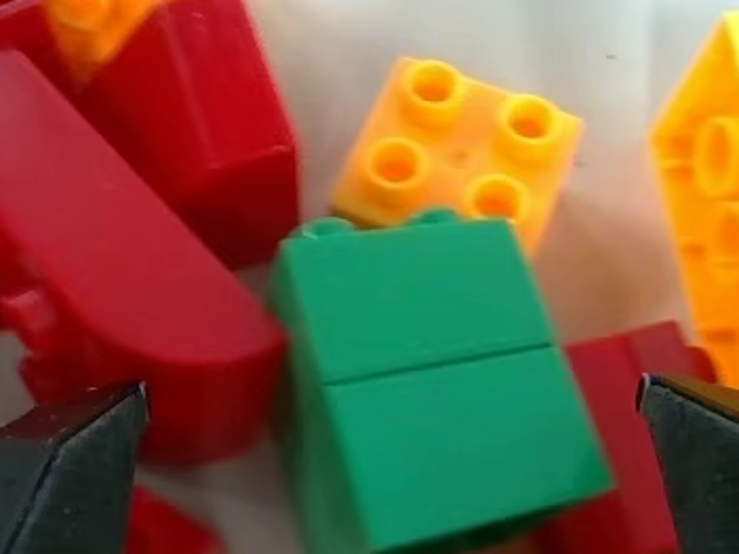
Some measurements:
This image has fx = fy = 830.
Measured point to point, the orange brick at column 455, row 148 and the green block at column 424, row 388 are 4.7 cm apart.
The spot at pixel column 504, row 70 is at a depth of 16.1 cm.
Compared with the spot at pixel column 102, row 283, the orange brick at column 455, row 148 is farther from the lens by 3.4 cm.
Out of the spot at pixel column 531, row 213 and the green block at column 424, row 388, closest to the camera is the green block at column 424, row 388.
